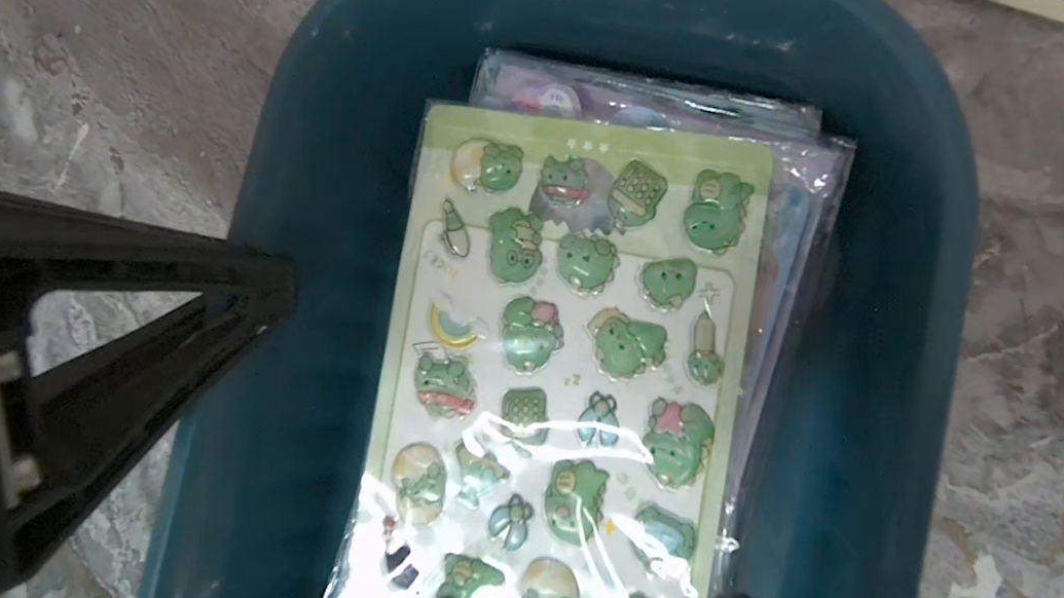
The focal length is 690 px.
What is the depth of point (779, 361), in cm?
17.2
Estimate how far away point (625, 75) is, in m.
0.20
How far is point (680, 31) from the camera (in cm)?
17.8
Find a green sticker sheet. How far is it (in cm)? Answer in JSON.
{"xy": [551, 431], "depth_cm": 17.8}
